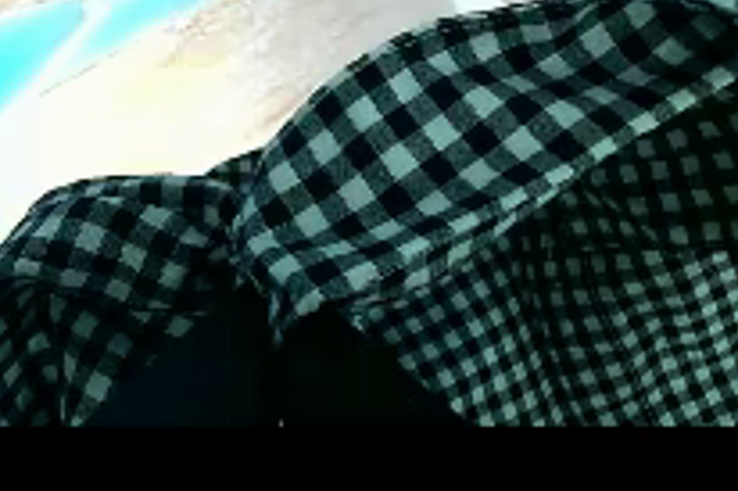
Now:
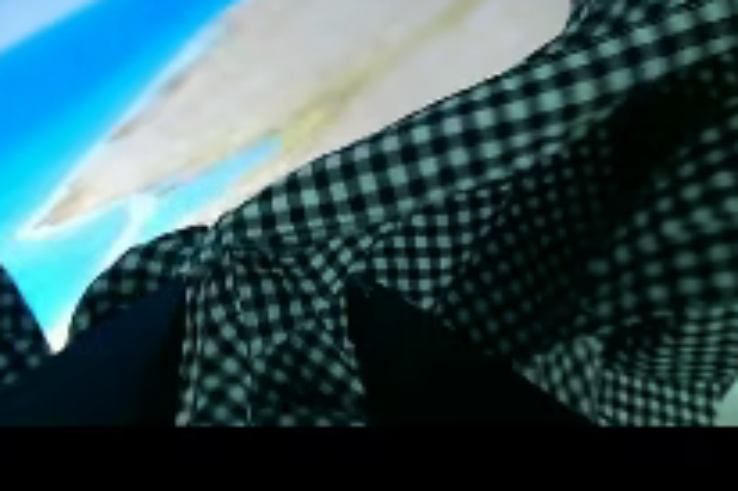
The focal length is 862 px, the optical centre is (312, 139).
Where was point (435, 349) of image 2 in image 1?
on the gripper
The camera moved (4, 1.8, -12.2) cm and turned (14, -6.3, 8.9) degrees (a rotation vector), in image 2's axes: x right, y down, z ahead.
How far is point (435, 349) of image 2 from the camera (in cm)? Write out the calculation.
Match in image 1: it moves with the camera, so can't triangulate
Estimated depth ~ 12.5 cm
